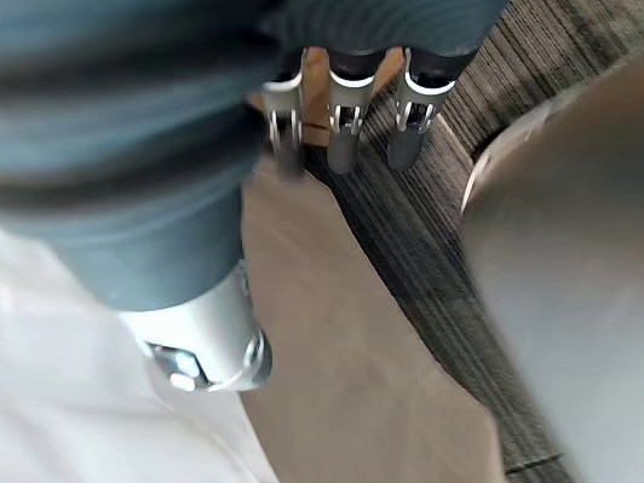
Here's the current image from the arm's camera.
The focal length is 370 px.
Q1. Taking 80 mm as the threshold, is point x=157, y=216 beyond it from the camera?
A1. no

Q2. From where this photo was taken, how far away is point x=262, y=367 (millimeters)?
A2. 99 mm

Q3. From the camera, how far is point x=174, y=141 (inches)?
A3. 1.9 in

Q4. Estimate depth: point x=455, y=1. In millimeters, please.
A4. 68 mm

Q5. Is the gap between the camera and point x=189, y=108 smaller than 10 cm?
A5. yes

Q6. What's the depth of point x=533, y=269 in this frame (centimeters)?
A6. 12.1 cm

